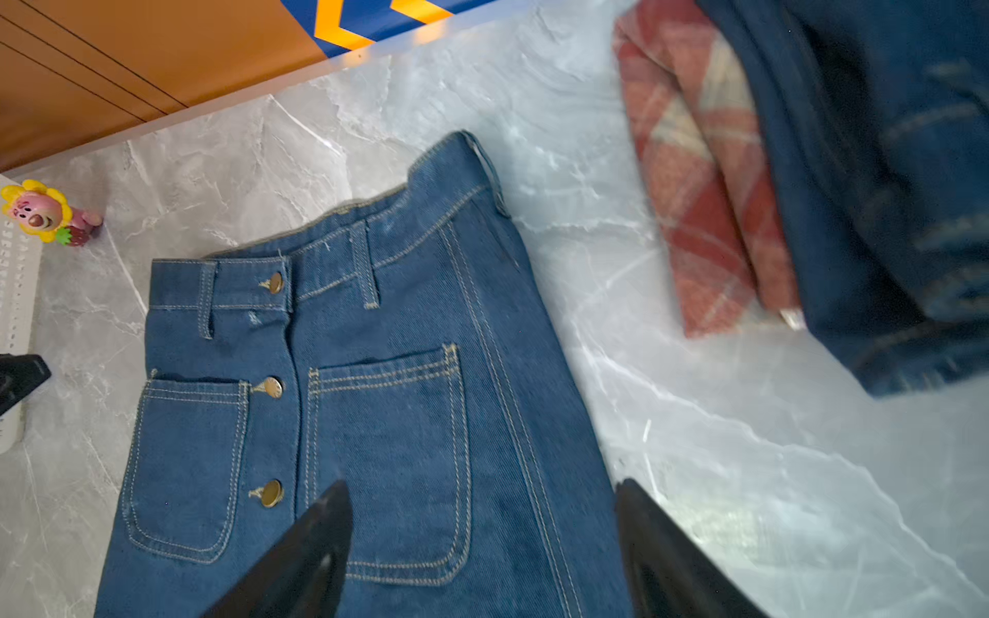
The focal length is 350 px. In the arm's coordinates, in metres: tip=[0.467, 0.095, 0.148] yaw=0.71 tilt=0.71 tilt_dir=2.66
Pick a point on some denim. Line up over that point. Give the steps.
Denim: at (430, 406)
Spot straight below the gripper: (542, 425)
Offset right in the image ~ -0.076 m
Offset up in the image ~ 0.008 m
Image right, in the arm's axes = (cos(yaw), sin(yaw)) = (cos(0.71), sin(0.71)) = (0.758, 0.652)
Image up, in the arm's axes = (-sin(yaw), cos(yaw)) = (-0.652, 0.758)
Move = offset right * image right + offset up * image up = -0.076 * (0.758, 0.652) + 0.008 * (-0.652, 0.758) = (-0.063, -0.043) m
Target = tip + move = (0.467, 0.095) + (-0.063, -0.043) = (0.404, 0.052) m
Length of the move = sqrt((-0.063)**2 + (-0.043)**2) = 0.076 m
Already lined up (within 0.02 m)? 0.076 >= 0.02, so no
